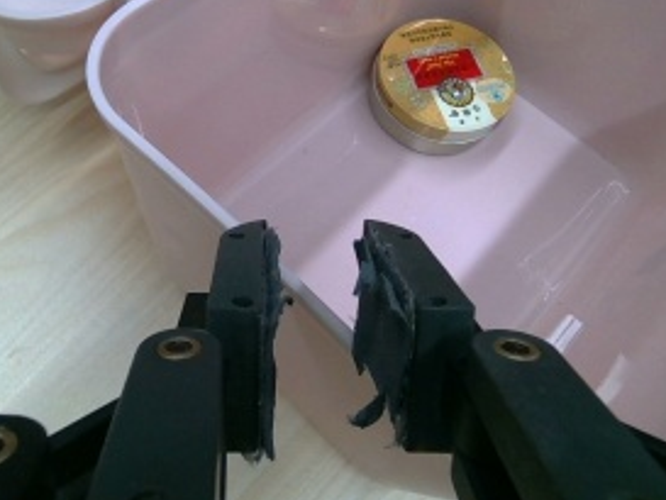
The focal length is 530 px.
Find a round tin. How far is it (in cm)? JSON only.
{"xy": [440, 71], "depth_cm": 26.1}
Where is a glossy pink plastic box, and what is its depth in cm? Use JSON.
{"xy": [603, 223], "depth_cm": 26.2}
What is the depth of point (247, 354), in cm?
7.7
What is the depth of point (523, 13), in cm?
25.9
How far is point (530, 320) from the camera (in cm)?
24.0
